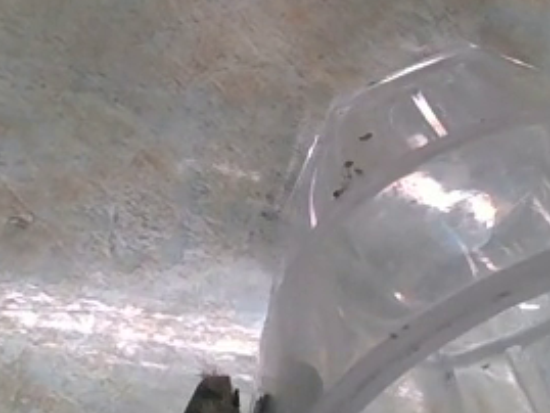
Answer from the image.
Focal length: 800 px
> What's the z-distance of pixel (x=369, y=242) from the camera?
(a) 27.0cm (b) 15.8cm
(b) 15.8cm
> Estimate depth: pixel (x=287, y=283).
(a) 16.1cm (b) 9.0cm
(a) 16.1cm
> Estimate the distance between the camera and pixel (x=27, y=287).
(a) 15.0cm (b) 7.1cm
(a) 15.0cm
